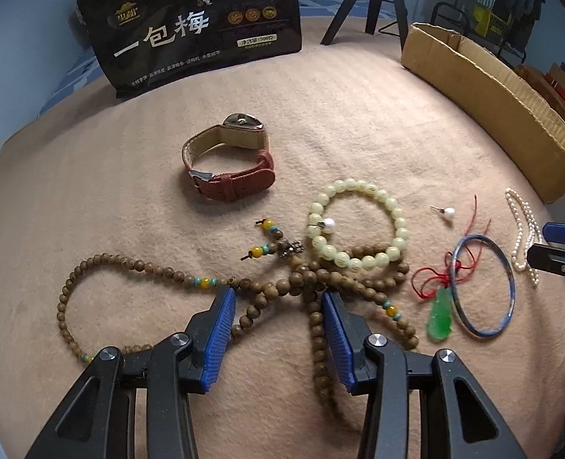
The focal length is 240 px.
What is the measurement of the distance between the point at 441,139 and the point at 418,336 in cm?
16.8

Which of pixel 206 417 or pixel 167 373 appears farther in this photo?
pixel 206 417

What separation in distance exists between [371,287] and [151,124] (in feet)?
0.722

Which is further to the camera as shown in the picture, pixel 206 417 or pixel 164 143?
pixel 164 143

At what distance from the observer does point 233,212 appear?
144 millimetres

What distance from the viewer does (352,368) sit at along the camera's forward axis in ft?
0.221

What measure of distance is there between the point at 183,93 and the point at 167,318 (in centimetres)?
21.4

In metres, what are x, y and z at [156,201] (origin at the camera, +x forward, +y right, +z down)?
(0.149, -0.085, -0.019)

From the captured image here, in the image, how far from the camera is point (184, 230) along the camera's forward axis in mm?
139

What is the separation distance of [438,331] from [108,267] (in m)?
0.203

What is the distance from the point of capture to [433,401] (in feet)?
0.171

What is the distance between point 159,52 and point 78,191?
175 mm

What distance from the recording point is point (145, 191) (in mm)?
153

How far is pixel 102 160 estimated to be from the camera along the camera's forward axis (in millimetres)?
170

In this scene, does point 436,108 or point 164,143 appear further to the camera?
point 436,108

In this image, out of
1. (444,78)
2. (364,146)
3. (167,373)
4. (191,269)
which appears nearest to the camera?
(167,373)

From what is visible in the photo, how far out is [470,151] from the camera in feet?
0.562

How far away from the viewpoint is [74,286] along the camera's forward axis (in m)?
0.120

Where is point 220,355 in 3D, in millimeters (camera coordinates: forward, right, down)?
(83, -24, 48)

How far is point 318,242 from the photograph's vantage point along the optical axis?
129 mm

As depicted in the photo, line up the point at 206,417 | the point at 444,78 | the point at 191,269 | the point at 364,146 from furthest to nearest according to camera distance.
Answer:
the point at 444,78, the point at 364,146, the point at 191,269, the point at 206,417

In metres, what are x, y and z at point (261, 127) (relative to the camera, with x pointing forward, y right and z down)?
(0.151, -0.014, -0.067)

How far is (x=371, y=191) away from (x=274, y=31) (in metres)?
0.229
